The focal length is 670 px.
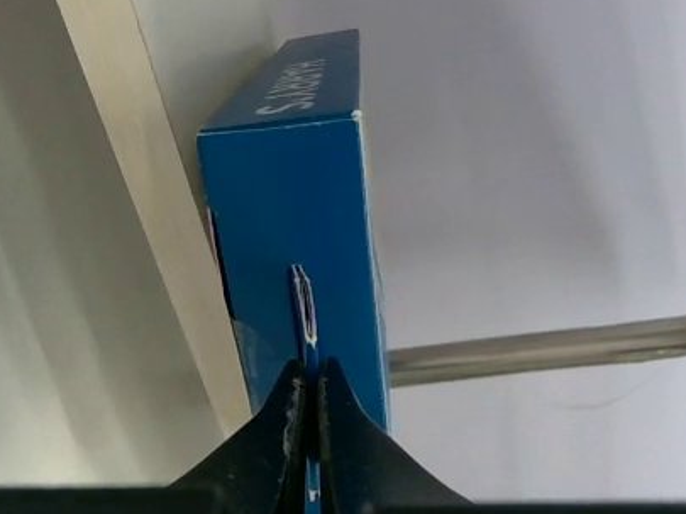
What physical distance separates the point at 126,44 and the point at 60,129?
0.317ft

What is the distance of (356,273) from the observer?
145 millimetres

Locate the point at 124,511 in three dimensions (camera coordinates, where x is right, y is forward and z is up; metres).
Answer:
(-0.011, 0.032, -0.013)

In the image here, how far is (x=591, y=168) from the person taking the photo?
0.461 m

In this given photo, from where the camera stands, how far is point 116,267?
9.86 inches

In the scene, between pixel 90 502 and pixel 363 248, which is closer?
pixel 90 502

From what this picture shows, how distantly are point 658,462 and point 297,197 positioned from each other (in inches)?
20.17

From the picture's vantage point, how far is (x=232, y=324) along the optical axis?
0.152m

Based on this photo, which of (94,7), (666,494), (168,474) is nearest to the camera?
(94,7)

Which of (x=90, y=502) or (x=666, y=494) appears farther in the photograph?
(x=666, y=494)

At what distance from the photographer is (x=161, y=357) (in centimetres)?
28.3

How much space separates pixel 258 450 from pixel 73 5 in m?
0.098

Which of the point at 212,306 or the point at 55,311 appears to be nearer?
the point at 212,306

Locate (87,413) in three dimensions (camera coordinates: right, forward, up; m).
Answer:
(-0.084, 0.213, -0.051)

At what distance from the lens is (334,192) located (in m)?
0.138

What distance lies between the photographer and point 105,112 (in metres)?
0.146

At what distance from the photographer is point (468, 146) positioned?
0.459m

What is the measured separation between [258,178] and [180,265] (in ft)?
0.120

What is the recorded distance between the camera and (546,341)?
16.37 inches

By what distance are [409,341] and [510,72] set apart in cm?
20.4

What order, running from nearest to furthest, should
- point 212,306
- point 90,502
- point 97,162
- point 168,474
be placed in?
point 90,502, point 212,306, point 97,162, point 168,474

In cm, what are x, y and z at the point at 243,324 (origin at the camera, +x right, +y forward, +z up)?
(-2.3, 15.0, -1.5)

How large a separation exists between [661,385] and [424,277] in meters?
0.205
